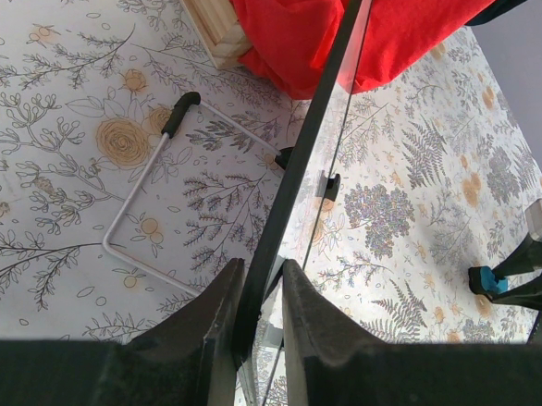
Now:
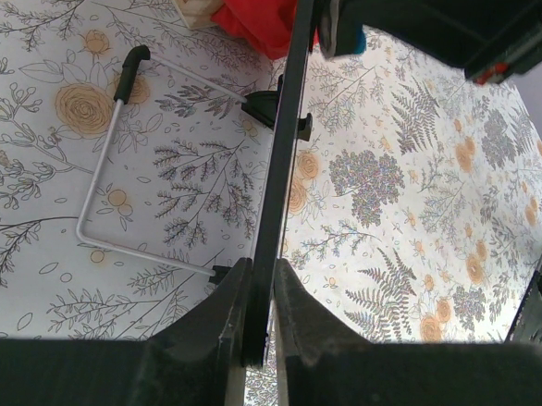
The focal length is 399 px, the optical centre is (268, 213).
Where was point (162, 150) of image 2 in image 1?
[191, 181]
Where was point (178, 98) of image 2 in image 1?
[207, 133]
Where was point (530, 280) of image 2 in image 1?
[537, 315]
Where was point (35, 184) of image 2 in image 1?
[76, 211]
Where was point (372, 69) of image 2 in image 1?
[383, 108]
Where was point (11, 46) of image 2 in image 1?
[60, 84]
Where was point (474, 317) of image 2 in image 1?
hidden
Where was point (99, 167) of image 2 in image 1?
[133, 196]
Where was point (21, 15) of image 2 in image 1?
[70, 55]
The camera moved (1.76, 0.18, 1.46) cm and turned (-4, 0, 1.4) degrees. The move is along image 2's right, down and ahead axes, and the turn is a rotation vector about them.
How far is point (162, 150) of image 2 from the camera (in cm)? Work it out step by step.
In image 1: (191, 181)
Lens distortion: small
Corrected for the turn = (191, 181) rotated by (4, 0, -1.4) degrees = (189, 155)
Shift in x = 189 − 162 = 27 px
Pixels from centre = 189 − 268 = -79 px
Depth = (focal length × move right − pixels from centre × move ahead) ÷ shift = (399 × 1.76 − (-79) × 1.46) ÷ 27 = (702.24 − (-115.34)) ÷ 27 = 817.58 ÷ 27 = 30.3 cm
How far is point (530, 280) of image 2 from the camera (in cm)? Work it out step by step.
In image 1: (537, 315)
Lens distortion: small
Corrected for the turn = (537, 315) rotated by (4, 0, -1.4) degrees = (535, 279)
Shift in x = 535 − 530 = 5 px, too small to triangulate
Estimated depth ≈ 64.0 cm
